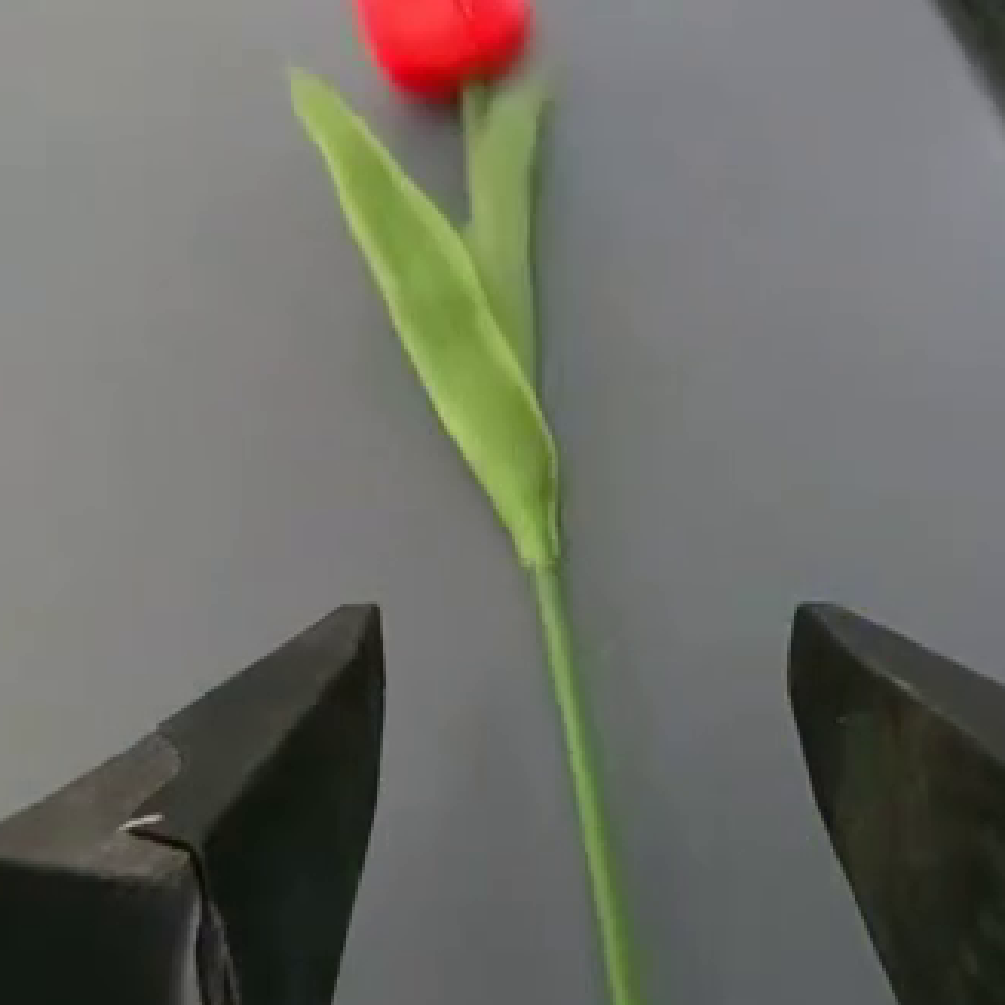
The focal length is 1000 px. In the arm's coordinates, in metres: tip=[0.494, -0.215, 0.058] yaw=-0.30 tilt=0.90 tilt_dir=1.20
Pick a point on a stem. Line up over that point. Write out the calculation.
Stem: pixel (614, 929)
Going straight down, the gripper lands at: (533, 778)
Error right in the image: about 0.012 m
Error up in the image: about -0.021 m
Image right, in the arm's axes = (cos(yaw), sin(yaw)) = (cos(-0.30), sin(-0.30)) = (0.955, -0.296)
Image up, in the arm's axes = (-sin(yaw), cos(yaw)) = (0.296, 0.955)
Move = error right * image right + error up * image up = 0.012 * (0.955, -0.296) + (-0.021) * (0.296, 0.955) = (0.005, -0.024) m
Goal = tip + move = (0.494, -0.215) + (0.005, -0.024) = (0.499, -0.239) m
Distance to move = sqrt(0.005^2 + (-0.024)^2) = 0.025 m
Lined up to begin with (within 0.02 m)? 0.025 >= 0.02, so no
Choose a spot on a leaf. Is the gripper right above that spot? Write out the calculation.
Leaf: pixel (415, 255)
Going straight down, the gripper lands at: (533, 778)
Error right in the image: about -0.022 m
Error up in the image: about 0.086 m
Image right, in the arm's axes = (cos(yaw), sin(yaw)) = (cos(-0.30), sin(-0.30)) = (0.955, -0.296)
Image up, in the arm's axes = (-sin(yaw), cos(yaw)) = (0.296, 0.955)
Move = error right * image right + error up * image up = -0.022 * (0.955, -0.296) + 0.086 * (0.296, 0.955) = (0.004, 0.089) m
Goal = tip + move = (0.494, -0.215) + (0.004, 0.089) = (0.498, -0.126) m
Distance to move = sqrt(0.004^2 + 0.089^2) = 0.089 m
Lined up (within 0.02 m)? 0.089 >= 0.02, so no
